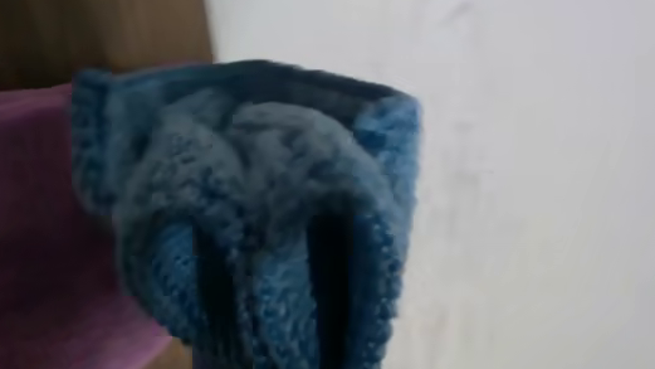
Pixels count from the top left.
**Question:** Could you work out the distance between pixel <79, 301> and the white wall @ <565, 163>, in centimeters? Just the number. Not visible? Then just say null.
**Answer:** 29.3

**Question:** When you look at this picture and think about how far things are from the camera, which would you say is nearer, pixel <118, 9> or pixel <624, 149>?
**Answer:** pixel <118, 9>

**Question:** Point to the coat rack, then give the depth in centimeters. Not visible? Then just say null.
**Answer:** null

